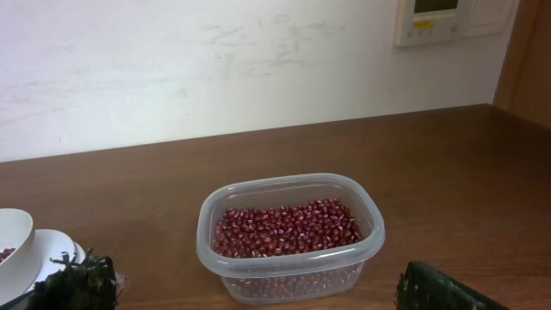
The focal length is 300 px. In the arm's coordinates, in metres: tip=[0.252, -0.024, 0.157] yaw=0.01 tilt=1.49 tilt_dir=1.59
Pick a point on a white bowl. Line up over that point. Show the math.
White bowl: pixel (2, 227)
Spot straight below the gripper: below the image
Offset right in the image ≈ -0.274 m
Offset up in the image ≈ 0.160 m
Image right, in the arm's axes = (cos(yaw), sin(yaw)) = (cos(0.01), sin(0.01)) = (1.000, 0.010)
Image up, in the arm's axes = (-sin(yaw), cos(yaw)) = (-0.010, 1.000)
Move = offset right × image right + offset up × image up = -0.274 × (1.000, 0.010) + 0.160 × (-0.010, 1.000) = (-0.276, 0.157) m
New position = tip + move = (0.252, -0.024) + (-0.276, 0.157) = (-0.024, 0.133) m
Distance to move = √((-0.276)² + 0.157²) = 0.318 m
Already lined up (within 0.02 m)? 0.318 ≥ 0.02, so no
